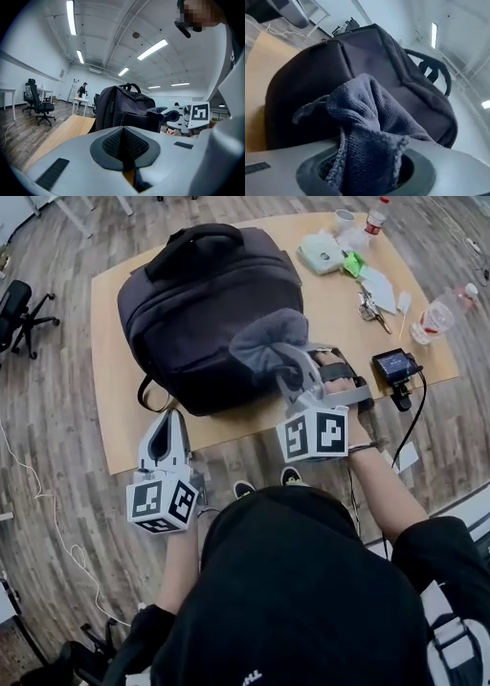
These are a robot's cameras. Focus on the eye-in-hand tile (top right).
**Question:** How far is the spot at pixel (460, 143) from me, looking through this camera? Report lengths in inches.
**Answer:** The depth is 128.0 inches.

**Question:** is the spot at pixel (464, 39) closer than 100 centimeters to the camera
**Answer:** no

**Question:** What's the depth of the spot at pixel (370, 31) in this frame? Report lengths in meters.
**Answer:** That's 0.204 meters.

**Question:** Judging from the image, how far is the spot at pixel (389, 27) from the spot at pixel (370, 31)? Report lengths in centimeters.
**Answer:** roughly 422.0 centimeters

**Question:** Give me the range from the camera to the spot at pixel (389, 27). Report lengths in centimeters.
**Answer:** 350.4 centimeters from the camera.

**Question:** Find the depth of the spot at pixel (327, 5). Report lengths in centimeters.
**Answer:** Roughly 218.2 centimeters from the viewpoint.

